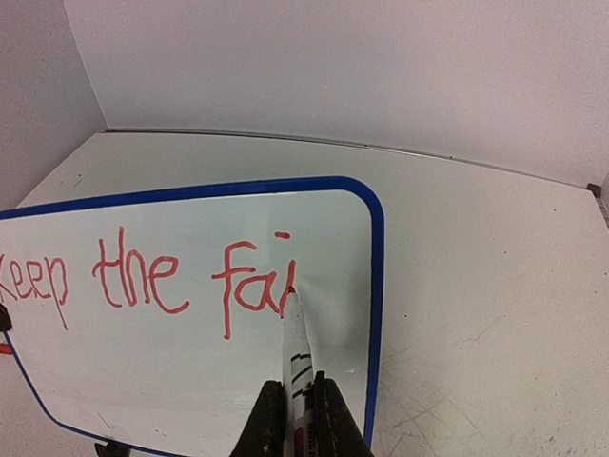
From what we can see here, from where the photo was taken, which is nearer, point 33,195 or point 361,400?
point 361,400

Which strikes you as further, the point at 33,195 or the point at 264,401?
the point at 33,195

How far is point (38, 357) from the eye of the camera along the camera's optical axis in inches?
7.67

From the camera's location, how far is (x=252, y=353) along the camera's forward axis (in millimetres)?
171

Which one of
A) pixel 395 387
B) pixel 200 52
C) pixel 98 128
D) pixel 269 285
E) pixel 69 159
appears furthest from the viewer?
pixel 98 128

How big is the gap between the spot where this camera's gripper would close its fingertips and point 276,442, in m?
0.029

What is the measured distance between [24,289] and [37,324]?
28 millimetres

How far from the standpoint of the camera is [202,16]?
0.485m

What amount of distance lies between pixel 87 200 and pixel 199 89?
1.754ft

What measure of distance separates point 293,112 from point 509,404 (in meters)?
0.549

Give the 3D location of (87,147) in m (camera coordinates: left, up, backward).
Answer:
(0.520, 0.208, -0.681)

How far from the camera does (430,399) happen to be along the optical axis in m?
0.247

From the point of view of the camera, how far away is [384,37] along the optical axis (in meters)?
0.420

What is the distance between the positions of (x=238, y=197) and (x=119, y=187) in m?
0.483

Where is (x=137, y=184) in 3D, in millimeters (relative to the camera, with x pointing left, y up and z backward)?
(277, 81, -521)

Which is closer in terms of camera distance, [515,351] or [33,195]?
[515,351]

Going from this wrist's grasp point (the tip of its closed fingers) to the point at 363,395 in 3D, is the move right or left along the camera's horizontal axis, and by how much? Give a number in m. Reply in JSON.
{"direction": "right", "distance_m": 0.036}

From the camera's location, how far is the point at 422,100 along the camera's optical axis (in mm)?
471

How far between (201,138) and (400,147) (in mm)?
376

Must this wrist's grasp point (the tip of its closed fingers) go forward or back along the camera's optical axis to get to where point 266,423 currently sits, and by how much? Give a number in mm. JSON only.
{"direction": "back", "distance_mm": 26}

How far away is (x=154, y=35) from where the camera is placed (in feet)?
1.767

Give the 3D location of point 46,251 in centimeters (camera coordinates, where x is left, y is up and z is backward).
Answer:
(15.8, -1.3, -16.5)

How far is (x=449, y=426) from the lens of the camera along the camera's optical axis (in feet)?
0.742

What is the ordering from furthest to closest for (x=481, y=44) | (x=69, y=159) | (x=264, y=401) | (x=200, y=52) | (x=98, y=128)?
(x=98, y=128)
(x=69, y=159)
(x=200, y=52)
(x=481, y=44)
(x=264, y=401)

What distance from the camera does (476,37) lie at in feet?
1.198

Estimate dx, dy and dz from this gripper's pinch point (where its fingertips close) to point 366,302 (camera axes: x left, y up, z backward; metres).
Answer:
(-0.032, 0.016, -0.062)

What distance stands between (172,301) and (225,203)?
2.50 inches
